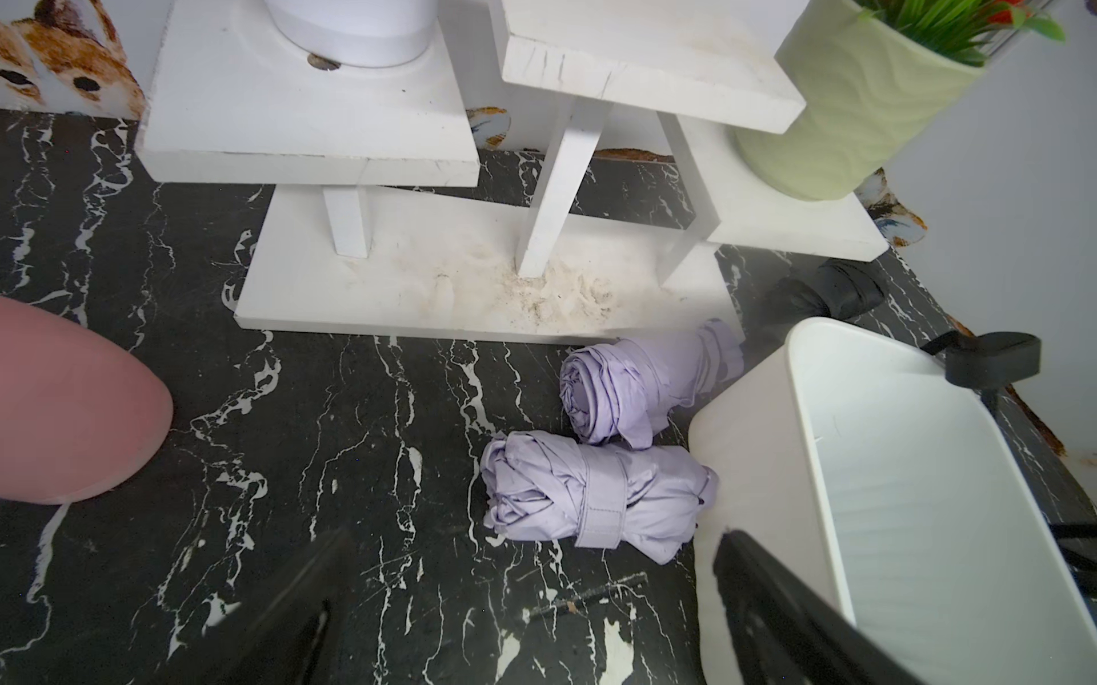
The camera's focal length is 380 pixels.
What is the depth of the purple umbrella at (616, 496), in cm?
25.7
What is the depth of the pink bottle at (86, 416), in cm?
20.7
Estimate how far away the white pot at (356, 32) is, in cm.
20.4
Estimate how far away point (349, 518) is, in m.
0.253
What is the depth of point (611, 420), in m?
0.286
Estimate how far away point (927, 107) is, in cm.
21.3
